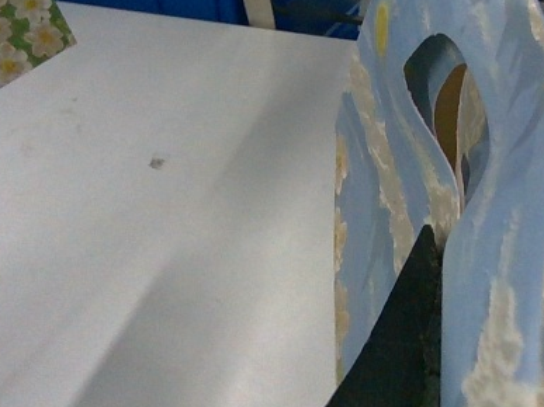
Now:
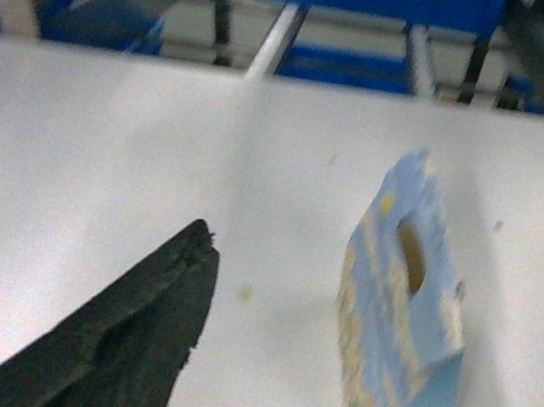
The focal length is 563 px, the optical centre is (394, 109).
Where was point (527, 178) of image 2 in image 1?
out of view
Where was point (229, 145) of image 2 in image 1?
hidden
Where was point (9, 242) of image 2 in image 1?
[266, 194]
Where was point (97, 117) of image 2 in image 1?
[324, 93]
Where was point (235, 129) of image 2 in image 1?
hidden
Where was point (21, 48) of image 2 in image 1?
[263, 35]
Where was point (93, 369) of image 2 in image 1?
on the gripper
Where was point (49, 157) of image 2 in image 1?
[290, 127]
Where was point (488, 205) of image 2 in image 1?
out of view
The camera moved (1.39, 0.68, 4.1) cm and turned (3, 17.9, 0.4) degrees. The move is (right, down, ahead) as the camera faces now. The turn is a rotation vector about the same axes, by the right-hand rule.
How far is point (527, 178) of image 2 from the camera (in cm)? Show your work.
In image 1: out of view, so can't triangulate
Depth by eye ≈ 53.8 cm
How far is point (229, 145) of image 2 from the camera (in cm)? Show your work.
In image 1: hidden, so can't triangulate
Depth by eye ≈ 50.7 cm
